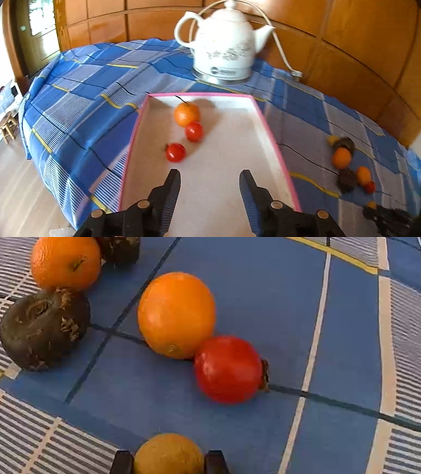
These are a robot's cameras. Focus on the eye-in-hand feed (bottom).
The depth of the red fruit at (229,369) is 12.5 cm.
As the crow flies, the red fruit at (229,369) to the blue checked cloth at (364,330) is 8.7 cm.
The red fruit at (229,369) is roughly 2.8 cm across.
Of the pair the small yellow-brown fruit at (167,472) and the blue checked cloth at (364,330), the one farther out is the blue checked cloth.
